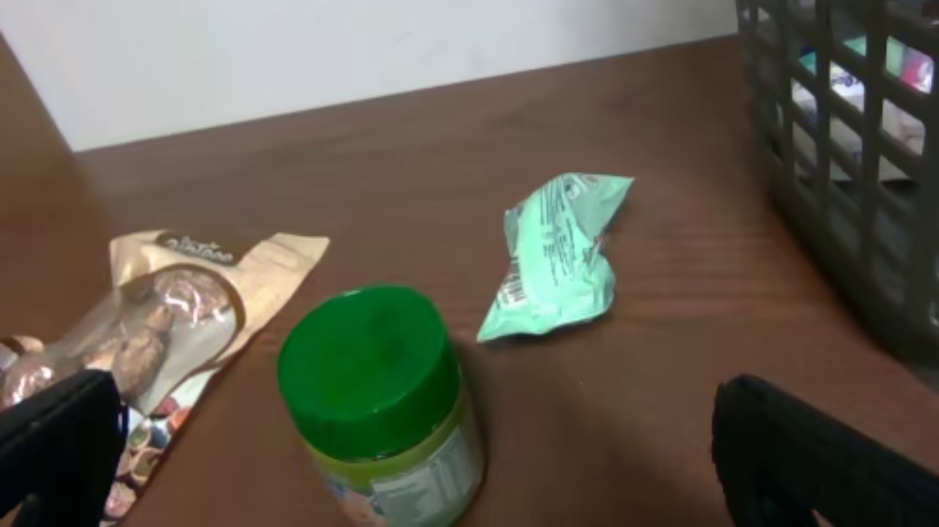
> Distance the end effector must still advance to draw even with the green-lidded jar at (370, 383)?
3.6 inches.
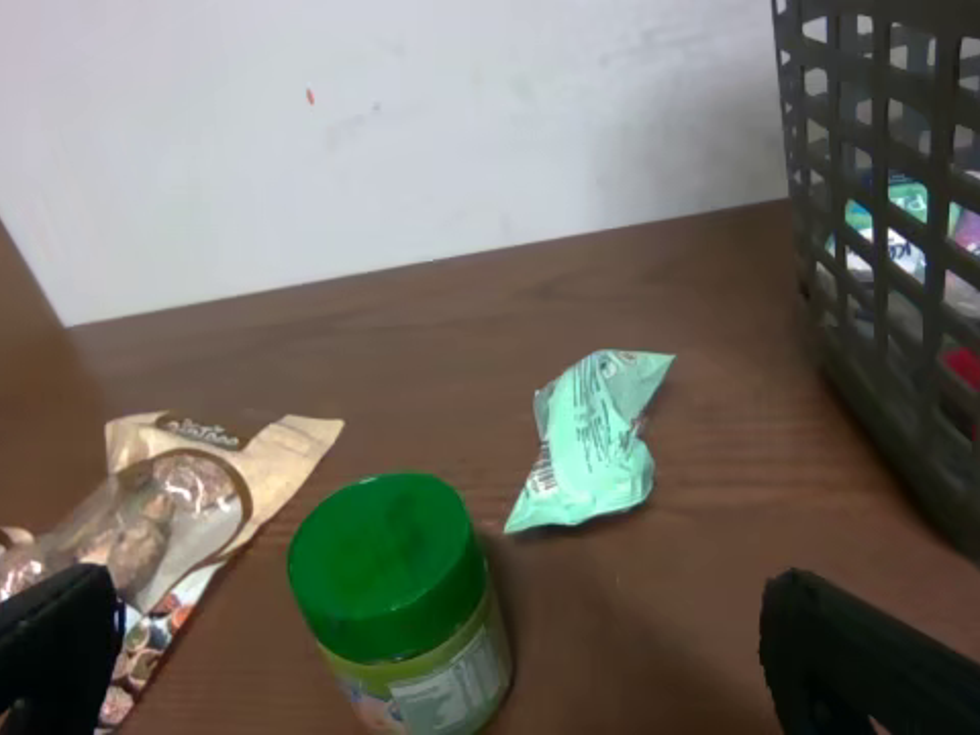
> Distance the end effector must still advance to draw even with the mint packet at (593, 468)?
6.8 inches.
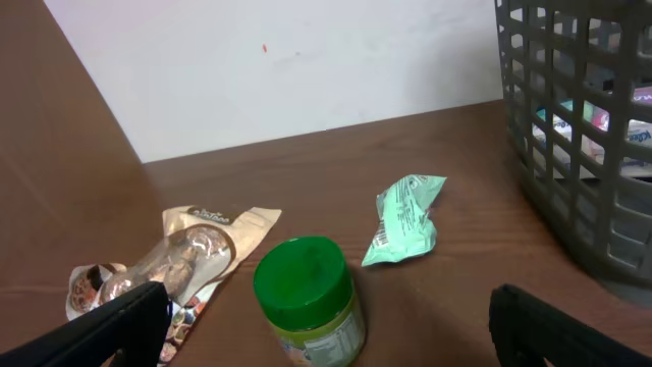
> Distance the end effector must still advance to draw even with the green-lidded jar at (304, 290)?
3.6 inches.
